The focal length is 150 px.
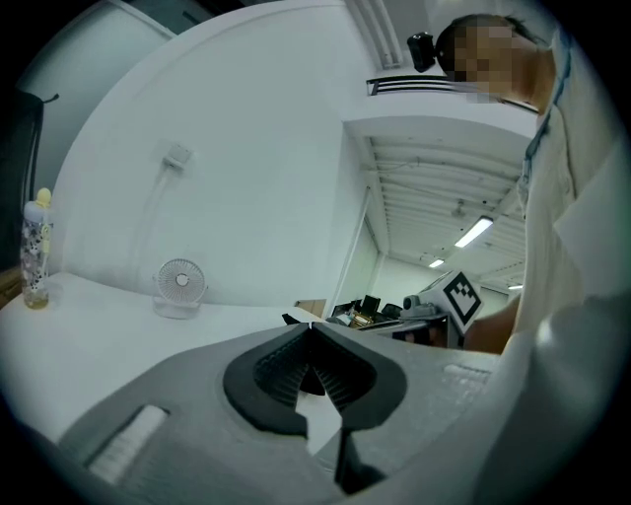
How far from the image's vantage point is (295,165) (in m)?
0.87

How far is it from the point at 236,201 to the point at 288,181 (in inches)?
14.43

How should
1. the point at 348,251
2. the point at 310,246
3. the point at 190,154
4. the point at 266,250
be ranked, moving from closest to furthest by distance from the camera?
the point at 190,154
the point at 266,250
the point at 310,246
the point at 348,251

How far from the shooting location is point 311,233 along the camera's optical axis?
1.18 metres

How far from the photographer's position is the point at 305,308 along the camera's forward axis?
53.42 inches

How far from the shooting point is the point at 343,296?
111.51 inches

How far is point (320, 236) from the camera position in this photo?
1318 millimetres

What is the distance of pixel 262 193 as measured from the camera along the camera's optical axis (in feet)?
2.41

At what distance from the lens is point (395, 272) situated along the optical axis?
462.7 cm

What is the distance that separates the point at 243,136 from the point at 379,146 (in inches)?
69.27

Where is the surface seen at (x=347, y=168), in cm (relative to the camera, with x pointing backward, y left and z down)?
(-146.4, -37.3, -87.8)

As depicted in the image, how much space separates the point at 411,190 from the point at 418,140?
942 millimetres

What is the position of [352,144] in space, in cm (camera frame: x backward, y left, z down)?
(-145.3, -44.9, -119.2)

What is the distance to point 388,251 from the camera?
477.1cm

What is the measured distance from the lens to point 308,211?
1.09 meters

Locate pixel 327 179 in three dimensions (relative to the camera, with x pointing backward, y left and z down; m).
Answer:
(-1.210, -0.129, -0.610)

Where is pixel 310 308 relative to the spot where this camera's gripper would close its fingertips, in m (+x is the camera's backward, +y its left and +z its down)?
(-1.328, 0.036, 0.537)

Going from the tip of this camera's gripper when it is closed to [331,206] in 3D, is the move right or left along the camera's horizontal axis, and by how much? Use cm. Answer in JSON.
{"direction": "right", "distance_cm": 17.0}

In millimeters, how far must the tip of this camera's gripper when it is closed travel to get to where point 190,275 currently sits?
477

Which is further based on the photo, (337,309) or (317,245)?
(337,309)

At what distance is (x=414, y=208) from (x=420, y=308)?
301.4 cm

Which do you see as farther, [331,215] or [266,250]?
[331,215]

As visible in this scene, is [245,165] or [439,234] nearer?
[245,165]

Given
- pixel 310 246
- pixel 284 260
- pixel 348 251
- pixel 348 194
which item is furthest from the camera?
pixel 348 251

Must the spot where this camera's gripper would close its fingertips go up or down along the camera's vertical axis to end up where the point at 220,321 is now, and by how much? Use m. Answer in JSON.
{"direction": "down", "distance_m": 0.202}

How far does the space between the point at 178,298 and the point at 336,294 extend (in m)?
1.81

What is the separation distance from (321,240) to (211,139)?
1088 mm
